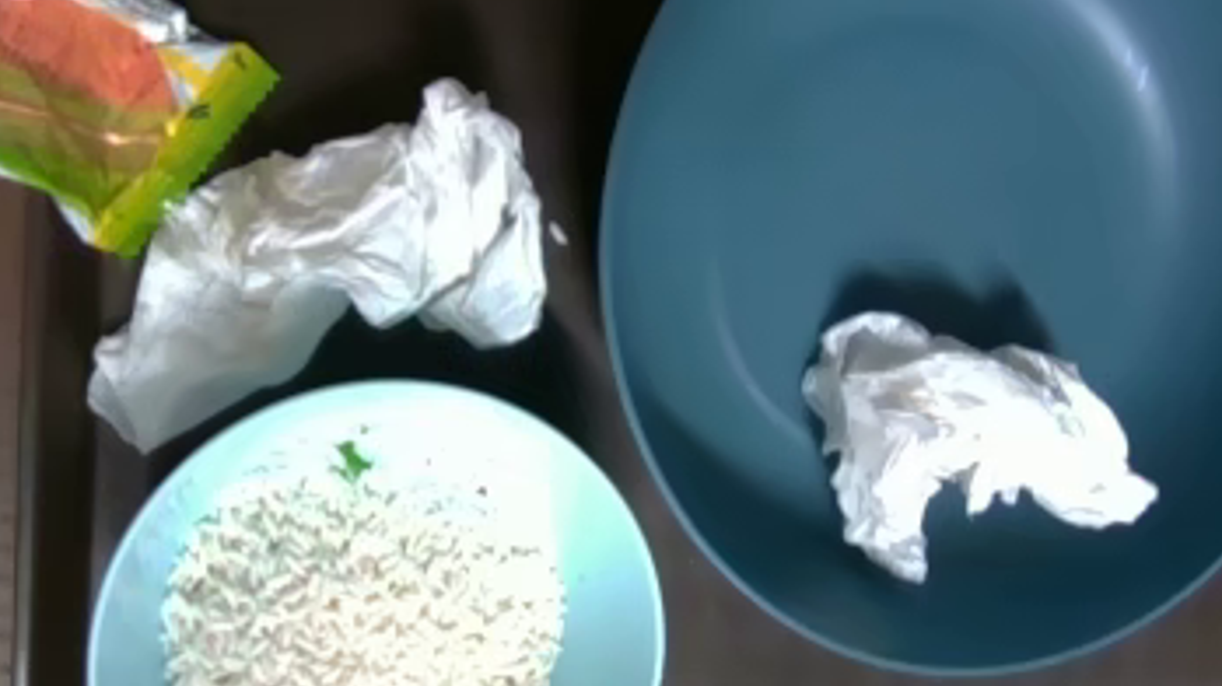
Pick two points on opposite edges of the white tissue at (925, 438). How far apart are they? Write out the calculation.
Real span ≈ 6.2 cm
Endpoints: (838, 463), (1087, 392)
Apparent span = √((1087 − 838)² + (463 − 392)²) = 259 px
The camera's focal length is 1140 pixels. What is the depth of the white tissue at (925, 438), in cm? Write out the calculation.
Distance = focal length × real span ÷ apparent span = 1140 × 6.2 ÷ 259 = 27.3 cm
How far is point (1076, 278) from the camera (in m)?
0.32
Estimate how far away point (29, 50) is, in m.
0.21
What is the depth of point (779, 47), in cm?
28.2
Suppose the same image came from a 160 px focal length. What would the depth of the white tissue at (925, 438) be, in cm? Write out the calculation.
Distance = focal length × real span ÷ apparent span = 160 × 6.2 ÷ 259 = 3.8 cm
